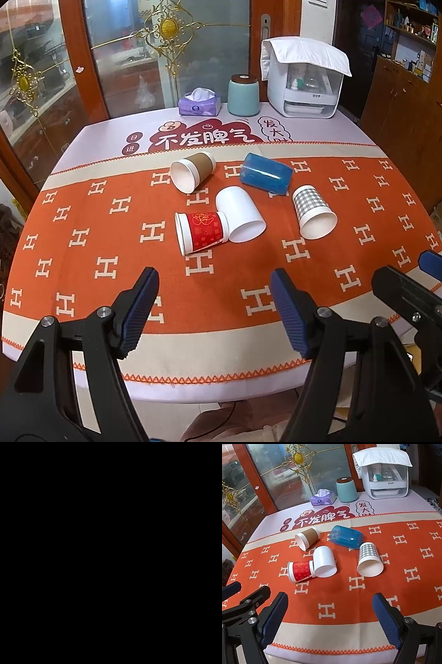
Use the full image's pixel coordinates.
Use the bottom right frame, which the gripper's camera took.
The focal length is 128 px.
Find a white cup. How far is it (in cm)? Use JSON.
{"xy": [325, 561], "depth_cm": 37.7}
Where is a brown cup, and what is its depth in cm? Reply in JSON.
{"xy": [307, 538], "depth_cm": 47.4}
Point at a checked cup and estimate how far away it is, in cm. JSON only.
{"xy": [369, 558], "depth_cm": 32.2}
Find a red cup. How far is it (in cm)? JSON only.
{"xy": [302, 571], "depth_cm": 37.9}
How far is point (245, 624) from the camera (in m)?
0.07
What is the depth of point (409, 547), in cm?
39.1
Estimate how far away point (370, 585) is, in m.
0.35
